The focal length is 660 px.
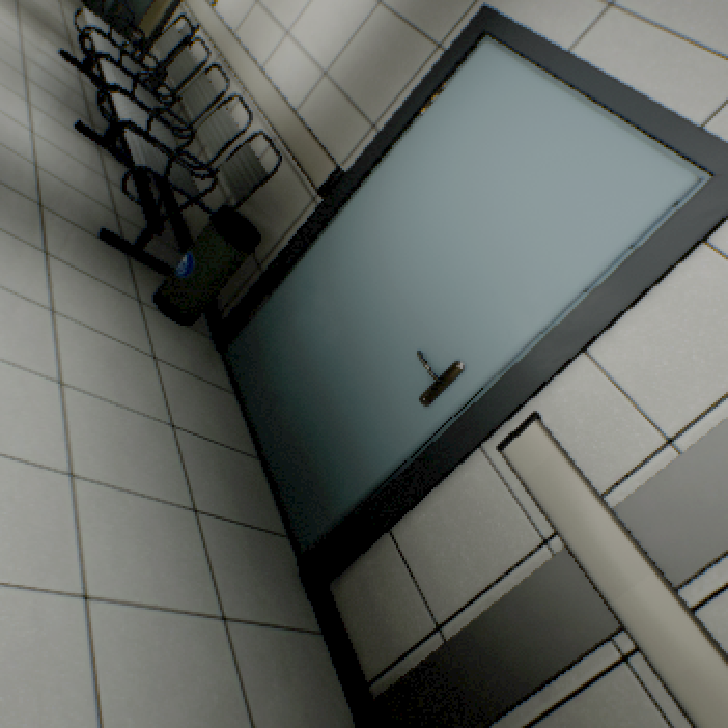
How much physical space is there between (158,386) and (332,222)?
1246mm

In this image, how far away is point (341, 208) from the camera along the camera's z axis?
3.61 m

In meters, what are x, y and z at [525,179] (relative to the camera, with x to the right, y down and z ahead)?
(0.65, -0.72, 2.78)

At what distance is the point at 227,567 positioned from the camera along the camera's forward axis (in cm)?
242

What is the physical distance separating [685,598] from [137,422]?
6.94ft

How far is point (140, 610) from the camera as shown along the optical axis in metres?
1.96

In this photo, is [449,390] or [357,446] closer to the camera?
[449,390]

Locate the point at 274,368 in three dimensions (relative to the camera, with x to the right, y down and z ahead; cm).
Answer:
(-45, 4, 343)

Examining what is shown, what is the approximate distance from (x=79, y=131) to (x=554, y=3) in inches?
136

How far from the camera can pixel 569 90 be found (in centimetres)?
283

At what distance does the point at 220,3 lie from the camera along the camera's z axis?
6004 millimetres

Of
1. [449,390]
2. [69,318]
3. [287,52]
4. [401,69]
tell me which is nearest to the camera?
[449,390]

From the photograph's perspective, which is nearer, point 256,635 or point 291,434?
point 256,635

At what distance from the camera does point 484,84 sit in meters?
3.20

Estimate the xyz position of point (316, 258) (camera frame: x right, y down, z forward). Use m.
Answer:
(-0.24, -0.52, 3.57)

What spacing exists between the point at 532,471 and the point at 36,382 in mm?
1816

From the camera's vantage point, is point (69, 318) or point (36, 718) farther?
point (69, 318)

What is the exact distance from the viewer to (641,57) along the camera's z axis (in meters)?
2.65

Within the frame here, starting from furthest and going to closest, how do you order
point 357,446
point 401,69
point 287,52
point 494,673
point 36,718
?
point 287,52, point 401,69, point 357,446, point 494,673, point 36,718

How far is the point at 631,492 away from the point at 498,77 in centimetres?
204

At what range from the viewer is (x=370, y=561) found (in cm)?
252

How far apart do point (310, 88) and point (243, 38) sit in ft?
4.54

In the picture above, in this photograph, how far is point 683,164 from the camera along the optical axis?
2320 millimetres
